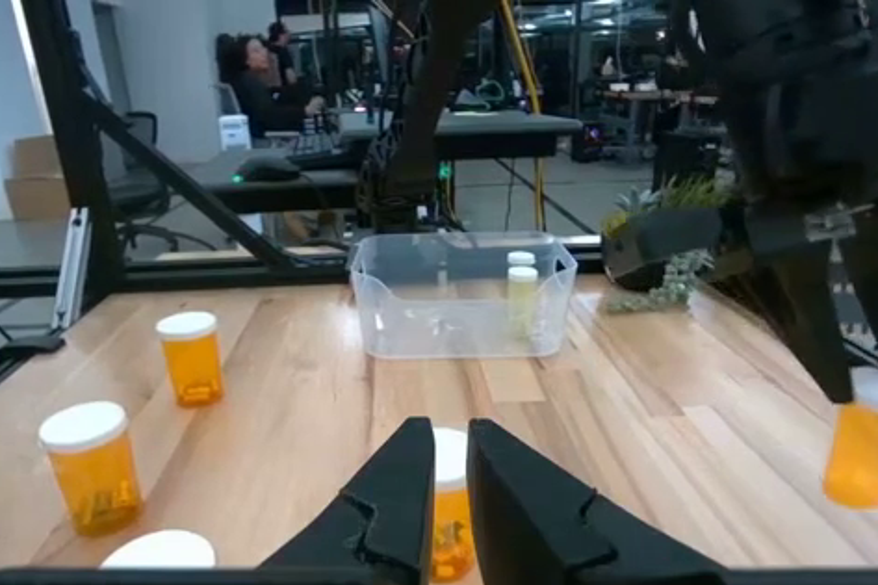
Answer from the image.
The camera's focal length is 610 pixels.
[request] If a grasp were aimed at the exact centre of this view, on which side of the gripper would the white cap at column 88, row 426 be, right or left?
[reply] left
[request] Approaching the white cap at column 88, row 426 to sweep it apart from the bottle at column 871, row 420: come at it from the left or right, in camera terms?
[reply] right
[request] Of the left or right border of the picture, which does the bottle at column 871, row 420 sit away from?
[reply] left
